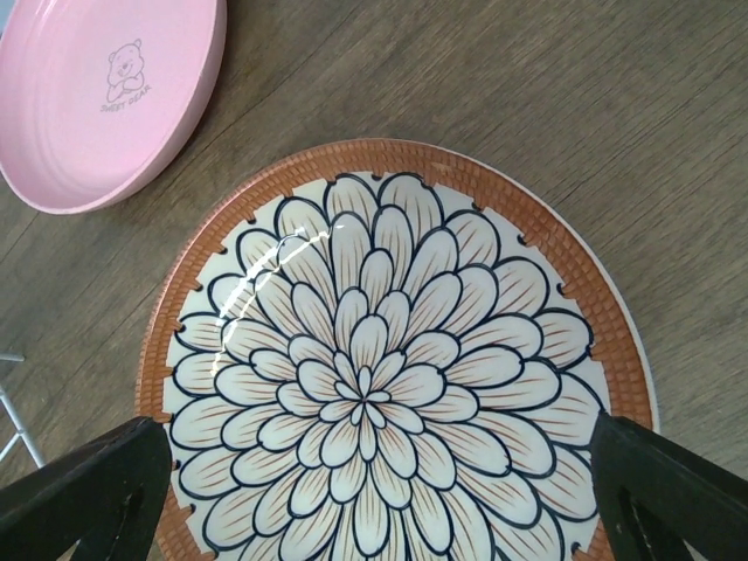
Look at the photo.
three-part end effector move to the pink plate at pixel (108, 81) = Left by 18 centimeters, then up by 6 centimeters, then forward by 25 centimeters
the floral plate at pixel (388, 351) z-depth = 19 centimeters
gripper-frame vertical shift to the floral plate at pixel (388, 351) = Down by 4 centimeters
